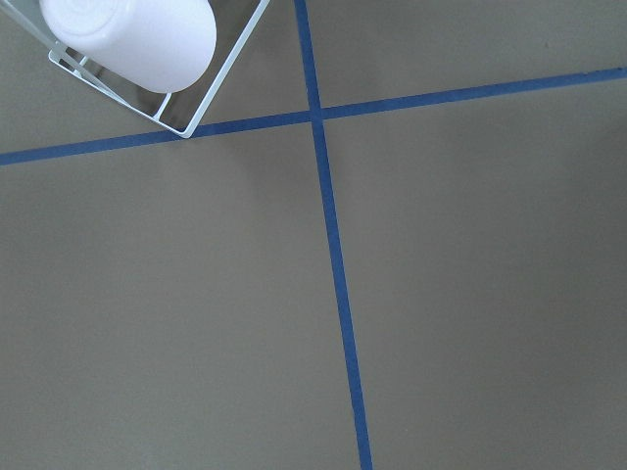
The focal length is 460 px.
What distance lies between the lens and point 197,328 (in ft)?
1.250

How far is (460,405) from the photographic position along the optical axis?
1.246 ft

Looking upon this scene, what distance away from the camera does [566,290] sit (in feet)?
1.257

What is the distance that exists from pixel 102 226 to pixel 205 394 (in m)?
0.165

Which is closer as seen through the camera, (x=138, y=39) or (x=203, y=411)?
(x=138, y=39)

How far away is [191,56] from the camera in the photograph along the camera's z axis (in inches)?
11.18

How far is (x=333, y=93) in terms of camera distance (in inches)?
15.30

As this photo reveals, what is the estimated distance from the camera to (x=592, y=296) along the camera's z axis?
15.08 inches

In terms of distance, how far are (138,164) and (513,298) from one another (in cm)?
33.6

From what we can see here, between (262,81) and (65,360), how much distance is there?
287 millimetres

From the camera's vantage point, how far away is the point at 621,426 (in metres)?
0.379

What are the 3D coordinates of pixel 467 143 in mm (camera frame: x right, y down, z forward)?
(131, -80, 387)

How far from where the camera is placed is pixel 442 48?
0.390 m

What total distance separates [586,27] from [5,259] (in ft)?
1.754

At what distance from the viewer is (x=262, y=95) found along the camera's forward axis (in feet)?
1.274

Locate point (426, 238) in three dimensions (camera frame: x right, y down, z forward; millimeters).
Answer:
(95, 1, 384)

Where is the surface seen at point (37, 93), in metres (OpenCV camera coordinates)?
(-0.236, -0.123, 0.388)

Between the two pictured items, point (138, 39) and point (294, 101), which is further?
point (294, 101)

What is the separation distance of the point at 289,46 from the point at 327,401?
0.302 metres

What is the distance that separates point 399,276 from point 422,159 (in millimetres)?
102
